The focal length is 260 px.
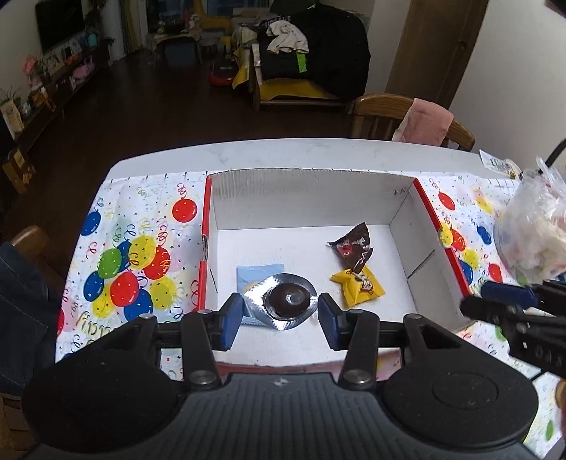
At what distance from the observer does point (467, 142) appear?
0.69 m

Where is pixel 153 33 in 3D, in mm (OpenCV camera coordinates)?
(-1548, -2465, 2236)

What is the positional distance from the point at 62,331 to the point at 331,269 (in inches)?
15.76

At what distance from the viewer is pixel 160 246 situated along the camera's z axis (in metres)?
0.36

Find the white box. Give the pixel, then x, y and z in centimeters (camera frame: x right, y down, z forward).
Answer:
(311,191), at (4.1, -5.8, 34.0)

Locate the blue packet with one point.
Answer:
(253, 276)

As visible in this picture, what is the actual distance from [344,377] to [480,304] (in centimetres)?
14.9

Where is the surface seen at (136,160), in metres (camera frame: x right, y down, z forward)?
(-0.289, -0.151, 0.461)

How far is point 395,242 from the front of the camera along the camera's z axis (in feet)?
1.30

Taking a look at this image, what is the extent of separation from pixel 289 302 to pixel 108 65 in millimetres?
4513

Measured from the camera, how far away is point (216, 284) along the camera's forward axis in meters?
0.32

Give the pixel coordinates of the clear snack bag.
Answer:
[531, 226]

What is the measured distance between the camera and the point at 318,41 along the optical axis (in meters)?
1.42

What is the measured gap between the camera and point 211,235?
286 millimetres

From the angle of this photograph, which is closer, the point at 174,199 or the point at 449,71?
the point at 174,199

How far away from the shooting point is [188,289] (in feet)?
1.06

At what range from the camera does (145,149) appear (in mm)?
1591

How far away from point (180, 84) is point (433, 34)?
7.993ft

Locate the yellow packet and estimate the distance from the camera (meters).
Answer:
[357, 287], 0.317 meters

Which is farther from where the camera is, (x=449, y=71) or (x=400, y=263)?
(x=449, y=71)

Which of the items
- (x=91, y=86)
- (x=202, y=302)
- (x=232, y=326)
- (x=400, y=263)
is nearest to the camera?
(x=232, y=326)

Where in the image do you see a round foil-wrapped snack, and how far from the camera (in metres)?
(288, 301), 0.151 metres
